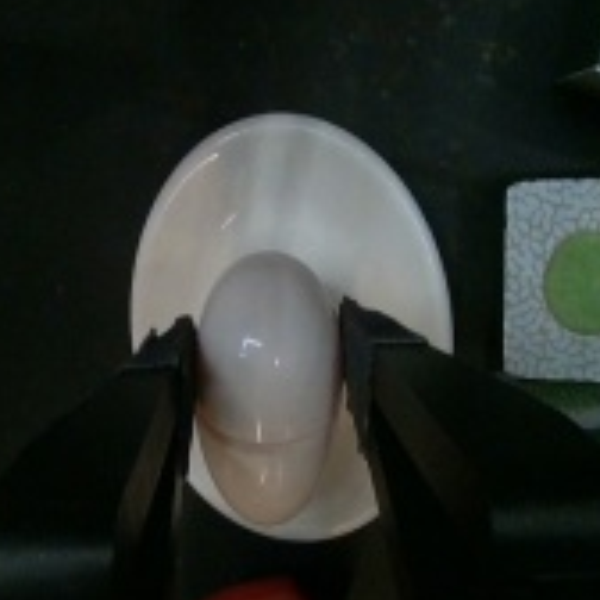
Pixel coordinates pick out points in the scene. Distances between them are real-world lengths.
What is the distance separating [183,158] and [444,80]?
9.4cm

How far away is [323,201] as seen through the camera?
18.5cm

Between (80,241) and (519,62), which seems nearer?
(519,62)

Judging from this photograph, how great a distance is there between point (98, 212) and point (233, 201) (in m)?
0.07

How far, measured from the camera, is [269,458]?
0.421ft

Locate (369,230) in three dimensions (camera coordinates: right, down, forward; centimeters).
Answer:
(2.2, -1.7, 18.2)

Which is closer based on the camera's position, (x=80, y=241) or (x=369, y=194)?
(x=369, y=194)

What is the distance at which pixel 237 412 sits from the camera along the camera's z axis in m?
0.13

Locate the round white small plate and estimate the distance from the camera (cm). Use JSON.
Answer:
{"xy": [301, 230], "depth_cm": 19.0}

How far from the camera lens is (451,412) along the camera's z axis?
9.3 cm

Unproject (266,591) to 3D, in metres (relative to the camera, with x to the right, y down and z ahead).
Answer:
(-0.012, 0.078, 0.204)

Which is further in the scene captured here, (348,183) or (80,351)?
(80,351)

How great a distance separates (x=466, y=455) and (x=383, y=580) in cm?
13.5

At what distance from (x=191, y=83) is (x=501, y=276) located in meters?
0.12

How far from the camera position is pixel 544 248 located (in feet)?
0.52

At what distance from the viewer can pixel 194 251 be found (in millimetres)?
197

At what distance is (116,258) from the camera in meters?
0.22

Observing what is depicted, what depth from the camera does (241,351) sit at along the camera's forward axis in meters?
0.13
